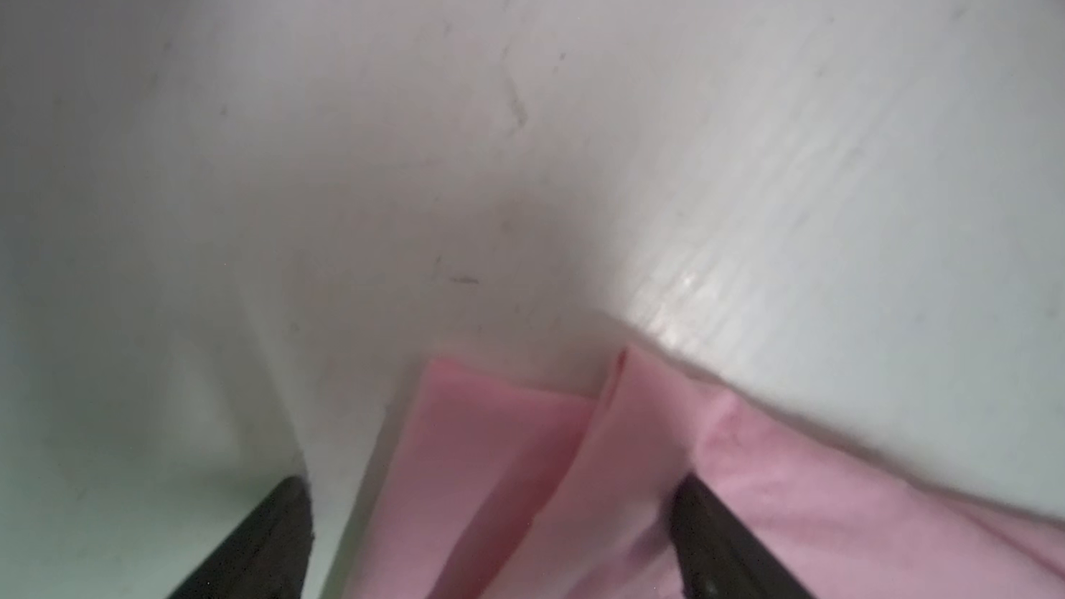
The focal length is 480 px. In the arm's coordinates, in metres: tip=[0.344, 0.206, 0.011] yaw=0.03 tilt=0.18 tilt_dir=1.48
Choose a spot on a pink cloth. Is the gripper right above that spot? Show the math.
Pink cloth: at (514, 557)
Going straight down, the gripper lands at: (492, 502)
Error right in the picture ≈ 0.005 m
Error up in the picture ≈ -0.008 m
Picture right, in the arm's axes = (cos(yaw), sin(yaw)) = (cos(0.03), sin(0.03)) = (1.000, 0.030)
Picture up, in the arm's axes = (-sin(yaw), cos(yaw)) = (-0.030, 1.000)
Move = error right × picture right + error up × picture up = 0.005 × (1.000, 0.030) + (-0.008) × (-0.030, 1.000) = (0.005, -0.008) m
Target = tip + move = (0.344, 0.206) + (0.005, -0.008) = (0.349, 0.198) m
Length of the move = √(0.005² + (-0.008)²) = 0.009 m
Lined up (within 0.02 m)? 0.009 < 0.02, so yes
